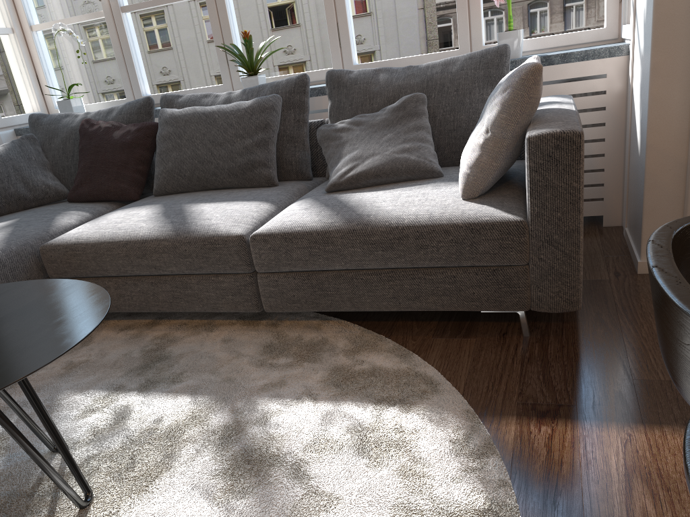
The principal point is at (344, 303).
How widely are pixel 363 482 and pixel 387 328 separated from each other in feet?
2.81

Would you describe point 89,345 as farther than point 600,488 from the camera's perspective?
Yes

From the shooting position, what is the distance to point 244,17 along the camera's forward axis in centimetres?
5655

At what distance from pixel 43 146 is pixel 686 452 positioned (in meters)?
3.38

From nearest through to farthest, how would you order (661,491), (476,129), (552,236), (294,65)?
(661,491), (552,236), (476,129), (294,65)

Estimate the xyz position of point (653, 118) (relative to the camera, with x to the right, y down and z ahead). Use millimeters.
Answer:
(1080, -646, 2083)

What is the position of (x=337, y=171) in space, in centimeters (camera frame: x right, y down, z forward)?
(-3, -53, 241)

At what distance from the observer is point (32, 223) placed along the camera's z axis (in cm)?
267

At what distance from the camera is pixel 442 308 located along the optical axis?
199 centimetres

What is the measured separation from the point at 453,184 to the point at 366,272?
19.4 inches

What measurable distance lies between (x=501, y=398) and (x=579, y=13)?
55295mm

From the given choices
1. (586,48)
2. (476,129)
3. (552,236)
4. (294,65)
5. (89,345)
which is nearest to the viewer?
(552,236)

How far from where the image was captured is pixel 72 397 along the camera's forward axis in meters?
1.99

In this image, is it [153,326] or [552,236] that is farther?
[153,326]

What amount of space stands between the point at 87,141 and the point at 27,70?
1.23 meters

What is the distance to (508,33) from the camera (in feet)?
9.08

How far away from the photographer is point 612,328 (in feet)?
6.34

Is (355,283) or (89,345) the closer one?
(355,283)

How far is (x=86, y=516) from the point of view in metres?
1.42

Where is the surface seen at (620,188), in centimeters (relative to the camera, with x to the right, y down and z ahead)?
(129, -54, 279)

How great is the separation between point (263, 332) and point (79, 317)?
97 cm

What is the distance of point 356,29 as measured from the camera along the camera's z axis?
178ft

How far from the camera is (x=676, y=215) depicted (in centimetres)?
219
